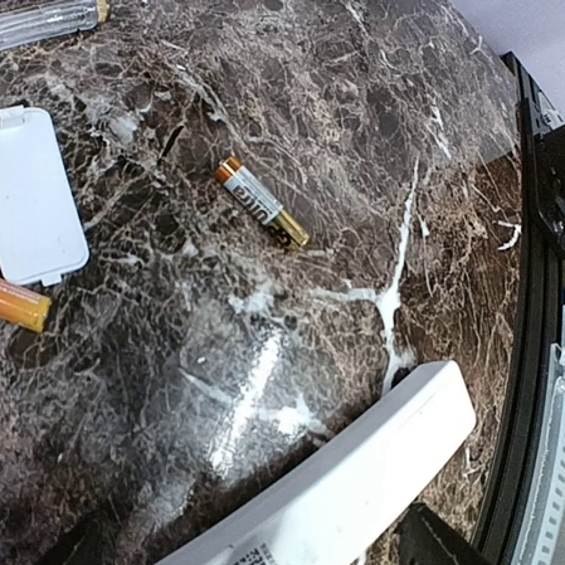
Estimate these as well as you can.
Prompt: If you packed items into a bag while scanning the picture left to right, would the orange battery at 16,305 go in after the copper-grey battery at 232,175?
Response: No.

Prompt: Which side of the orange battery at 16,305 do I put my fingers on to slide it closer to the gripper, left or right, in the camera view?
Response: Left.

